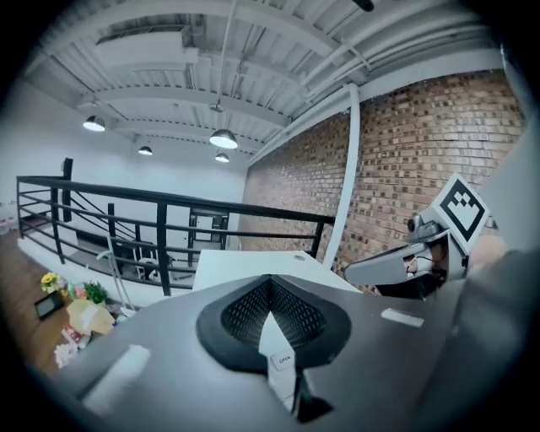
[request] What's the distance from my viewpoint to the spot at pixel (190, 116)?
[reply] About 2.83 meters.
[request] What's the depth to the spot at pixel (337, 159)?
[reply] About 1.36 meters.
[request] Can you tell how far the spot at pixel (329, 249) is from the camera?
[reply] About 1.16 meters.
